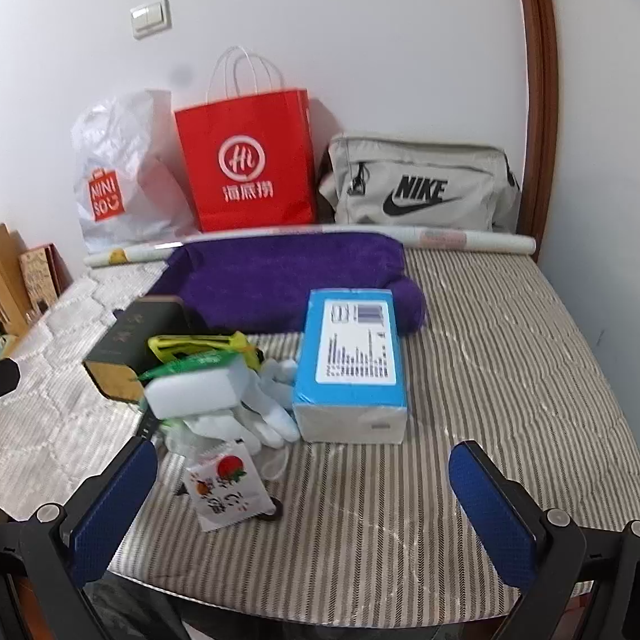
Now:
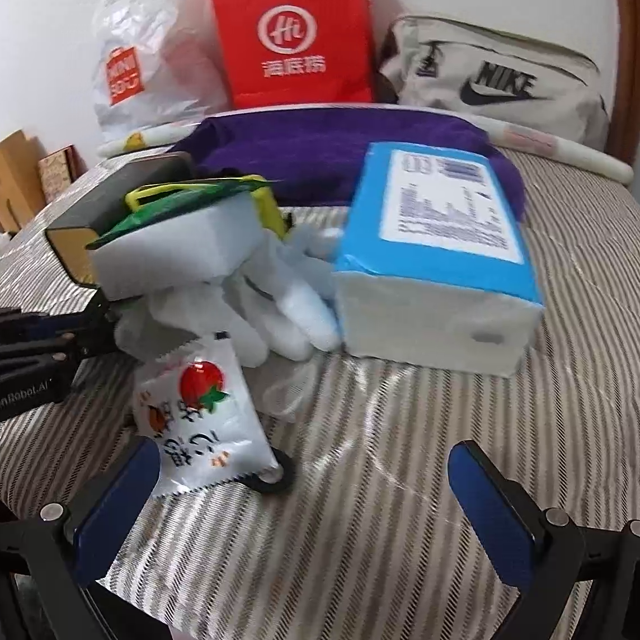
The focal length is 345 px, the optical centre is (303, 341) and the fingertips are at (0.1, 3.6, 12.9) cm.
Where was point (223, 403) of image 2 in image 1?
[244, 477]
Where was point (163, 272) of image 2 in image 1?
[198, 406]
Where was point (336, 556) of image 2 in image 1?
[310, 552]
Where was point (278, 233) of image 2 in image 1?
[256, 369]
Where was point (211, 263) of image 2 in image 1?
[227, 402]
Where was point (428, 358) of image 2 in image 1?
[351, 439]
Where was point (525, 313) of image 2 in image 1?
[398, 413]
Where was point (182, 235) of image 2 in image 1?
[207, 385]
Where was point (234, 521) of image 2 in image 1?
[252, 540]
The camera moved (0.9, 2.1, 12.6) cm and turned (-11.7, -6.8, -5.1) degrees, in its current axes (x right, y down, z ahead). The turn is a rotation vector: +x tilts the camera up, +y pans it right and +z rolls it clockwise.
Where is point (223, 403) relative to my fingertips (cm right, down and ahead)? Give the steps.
Match in image 1: (244, 477)
Lens distortion: too large to triangulate
Estimated depth: about 13.3 cm
Right of the camera = (x - centre x) * depth / focal length = (223 - 303) * 13.3 / 345 = -3.1 cm
Down from the camera = (y - centre y) * depth / focal length = (403 - 341) * 13.3 / 345 = 2.4 cm
Offset = (right, down, depth) - fingertips = (-3.1, 2.4, 13.3) - (0.1, 3.6, 12.9) = (-3.2, -1.2, 0.4) cm
Would the fingertips close on that exact spot? maybe
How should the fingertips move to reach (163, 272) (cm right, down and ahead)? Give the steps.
Match in image 1: (198, 406)
Lens distortion: small
Corrected for the turn = (198, 406) rotated by (11.7, 6.8, 5.1) degrees = (241, 327)
Parallax in x = 241 - 163 = 78 px
Pixels from centre = 241 - 303 = -62 px
Depth = (focal length * move right - pixels from centre * move ahead) / parallax = (345 * 0.9 - (-62) * 12.6) / 78 = (310.5 - (-781.2)) / 78 = 1091.7 / 78 = 14.0 cm
Right of the camera: about -6.1 cm
Down from the camera: about -3.0 cm
Offset = (right, down, depth) - fingertips = (-6.1, -3.0, 14.0) - (0.1, 3.6, 12.9) = (-6.2, -6.6, 1.1) cm
Would the fingertips close on that exact spot? no
